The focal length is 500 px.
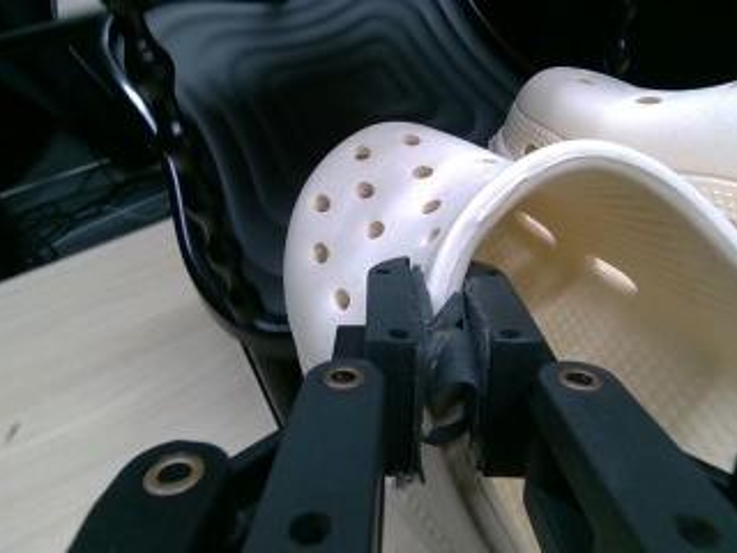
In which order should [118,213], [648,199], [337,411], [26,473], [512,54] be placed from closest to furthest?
[337,411], [648,199], [26,473], [512,54], [118,213]

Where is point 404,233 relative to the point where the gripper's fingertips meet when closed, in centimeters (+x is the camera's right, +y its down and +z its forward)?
(-0.5, -1.9, 3.3)

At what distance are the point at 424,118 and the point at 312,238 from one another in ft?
0.730

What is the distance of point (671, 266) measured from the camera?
14.6cm

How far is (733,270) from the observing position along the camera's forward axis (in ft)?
0.390

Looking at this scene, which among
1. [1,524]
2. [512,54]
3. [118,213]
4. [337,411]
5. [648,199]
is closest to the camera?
[337,411]

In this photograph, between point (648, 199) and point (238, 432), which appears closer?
point (648, 199)

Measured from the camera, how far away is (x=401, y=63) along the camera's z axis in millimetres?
374

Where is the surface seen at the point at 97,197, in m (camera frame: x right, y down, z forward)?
(-1.078, -0.318, 2.028)

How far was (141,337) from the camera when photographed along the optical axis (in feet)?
1.381

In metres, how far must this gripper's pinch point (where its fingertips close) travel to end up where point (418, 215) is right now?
0.043

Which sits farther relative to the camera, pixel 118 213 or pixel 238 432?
pixel 118 213

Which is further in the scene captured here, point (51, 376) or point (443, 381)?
point (51, 376)

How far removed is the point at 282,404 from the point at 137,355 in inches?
6.72

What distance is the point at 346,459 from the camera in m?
0.058

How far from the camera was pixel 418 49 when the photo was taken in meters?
0.381

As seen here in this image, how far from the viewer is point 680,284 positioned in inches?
5.83

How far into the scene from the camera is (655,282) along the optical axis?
0.159 meters

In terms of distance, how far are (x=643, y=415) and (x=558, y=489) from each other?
1.6cm

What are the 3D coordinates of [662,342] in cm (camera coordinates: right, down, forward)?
(10.0, 2.2, 16.5)

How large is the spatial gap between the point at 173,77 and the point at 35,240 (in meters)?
1.931

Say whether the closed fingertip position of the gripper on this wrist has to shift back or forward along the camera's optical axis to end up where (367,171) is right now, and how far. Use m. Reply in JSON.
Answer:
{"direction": "forward", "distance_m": 0.059}

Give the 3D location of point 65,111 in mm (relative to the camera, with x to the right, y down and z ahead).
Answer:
(-1060, -578, 1781)

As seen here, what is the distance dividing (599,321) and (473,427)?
11.6 cm

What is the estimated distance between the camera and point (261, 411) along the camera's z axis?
34.4 cm

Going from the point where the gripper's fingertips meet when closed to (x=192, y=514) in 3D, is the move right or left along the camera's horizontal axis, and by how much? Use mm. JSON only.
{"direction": "left", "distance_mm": 34}
